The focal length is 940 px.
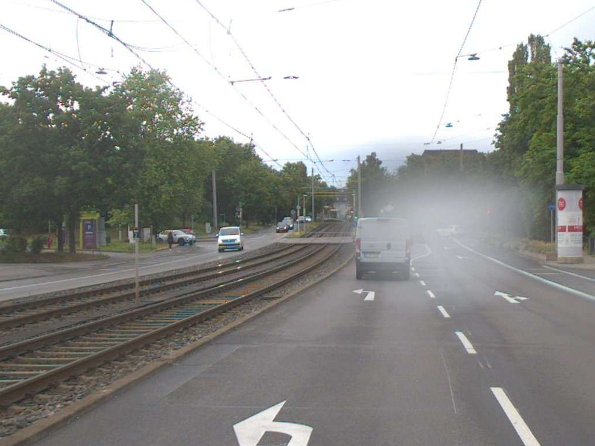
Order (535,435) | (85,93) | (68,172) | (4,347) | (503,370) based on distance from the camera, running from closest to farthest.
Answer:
(535,435) < (503,370) < (4,347) < (85,93) < (68,172)

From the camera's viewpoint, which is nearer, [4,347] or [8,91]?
[4,347]

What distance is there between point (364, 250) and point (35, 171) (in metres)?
39.6

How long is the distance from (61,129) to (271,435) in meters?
57.9

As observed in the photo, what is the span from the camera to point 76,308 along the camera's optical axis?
830 inches

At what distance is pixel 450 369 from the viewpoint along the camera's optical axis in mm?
11332

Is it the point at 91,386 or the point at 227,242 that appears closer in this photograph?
the point at 91,386

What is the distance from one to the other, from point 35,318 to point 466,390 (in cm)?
1137

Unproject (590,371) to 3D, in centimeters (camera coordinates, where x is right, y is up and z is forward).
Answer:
(357, -173, 1118)

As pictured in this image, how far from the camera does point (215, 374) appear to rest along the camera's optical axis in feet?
36.1

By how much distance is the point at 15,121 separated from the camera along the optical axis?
209 ft

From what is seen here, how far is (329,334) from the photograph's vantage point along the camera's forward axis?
15403 mm

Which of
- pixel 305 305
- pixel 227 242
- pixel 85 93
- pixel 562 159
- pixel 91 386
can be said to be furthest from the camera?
pixel 227 242

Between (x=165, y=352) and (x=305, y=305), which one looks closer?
(x=165, y=352)

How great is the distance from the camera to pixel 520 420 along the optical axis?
8.12 m

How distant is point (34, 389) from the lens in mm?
9770

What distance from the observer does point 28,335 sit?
52.2 feet

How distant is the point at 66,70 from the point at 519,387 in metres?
60.6

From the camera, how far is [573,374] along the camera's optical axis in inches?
426

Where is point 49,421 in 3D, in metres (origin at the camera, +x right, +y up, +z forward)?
(-2.02, -1.55, 7.84)

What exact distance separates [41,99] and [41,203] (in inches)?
265

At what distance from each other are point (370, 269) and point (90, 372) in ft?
75.4

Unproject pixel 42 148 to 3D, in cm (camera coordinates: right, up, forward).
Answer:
(-1665, 464, 6318)
